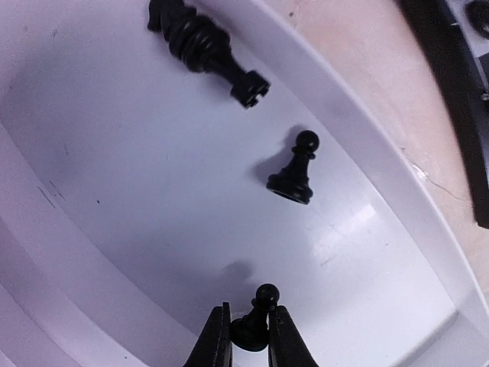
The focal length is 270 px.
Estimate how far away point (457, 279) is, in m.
0.105
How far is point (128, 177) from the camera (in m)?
0.096
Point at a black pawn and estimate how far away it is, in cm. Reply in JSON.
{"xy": [289, 183], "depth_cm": 8.8}
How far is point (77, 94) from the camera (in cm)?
9.1
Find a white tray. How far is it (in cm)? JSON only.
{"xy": [141, 219], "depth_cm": 9.8}
